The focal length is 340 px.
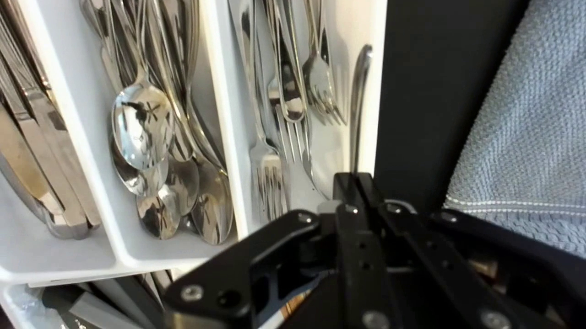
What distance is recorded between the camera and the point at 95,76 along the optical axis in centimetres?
21.7

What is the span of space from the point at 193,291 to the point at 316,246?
4.9 cm

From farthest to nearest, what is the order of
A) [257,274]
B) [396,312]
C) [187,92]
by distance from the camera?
[187,92]
[257,274]
[396,312]

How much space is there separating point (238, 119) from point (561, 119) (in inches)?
9.78

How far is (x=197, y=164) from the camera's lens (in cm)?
24.9

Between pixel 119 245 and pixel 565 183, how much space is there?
368 mm

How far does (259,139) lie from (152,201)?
9.3cm

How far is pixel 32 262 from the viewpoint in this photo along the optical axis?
10.08 inches

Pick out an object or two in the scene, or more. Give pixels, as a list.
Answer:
- thin metal utensil [360,100]

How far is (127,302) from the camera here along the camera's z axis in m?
0.286

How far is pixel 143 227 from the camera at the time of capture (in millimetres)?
262

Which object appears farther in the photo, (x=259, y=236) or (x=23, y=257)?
(x=23, y=257)

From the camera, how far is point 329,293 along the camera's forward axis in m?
0.087

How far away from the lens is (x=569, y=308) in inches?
3.48

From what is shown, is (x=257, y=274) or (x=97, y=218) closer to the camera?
(x=257, y=274)

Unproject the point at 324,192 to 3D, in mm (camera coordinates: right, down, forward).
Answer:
(25, 23, 286)

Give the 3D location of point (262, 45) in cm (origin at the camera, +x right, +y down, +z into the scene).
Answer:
(-2.3, -8.2, 22.8)

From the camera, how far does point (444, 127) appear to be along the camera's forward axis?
27.7cm
